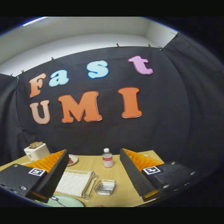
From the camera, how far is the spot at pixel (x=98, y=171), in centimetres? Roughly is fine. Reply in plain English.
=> The range from the camera to the spot at pixel (x=98, y=171) is 55 cm.
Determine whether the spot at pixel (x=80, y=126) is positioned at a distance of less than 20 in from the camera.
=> Nope
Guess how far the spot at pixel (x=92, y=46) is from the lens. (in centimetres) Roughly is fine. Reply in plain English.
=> The range from the camera to the spot at pixel (x=92, y=46) is 84 cm.
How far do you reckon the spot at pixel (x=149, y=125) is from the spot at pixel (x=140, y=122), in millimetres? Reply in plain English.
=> The spot at pixel (x=140, y=122) lies at a distance from the spot at pixel (x=149, y=125) of about 80 mm.
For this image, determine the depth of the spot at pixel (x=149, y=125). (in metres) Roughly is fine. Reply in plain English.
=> The depth of the spot at pixel (x=149, y=125) is 0.76 m.
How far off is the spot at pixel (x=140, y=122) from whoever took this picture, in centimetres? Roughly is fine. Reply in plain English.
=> The z-distance from the camera to the spot at pixel (x=140, y=122) is 77 cm.
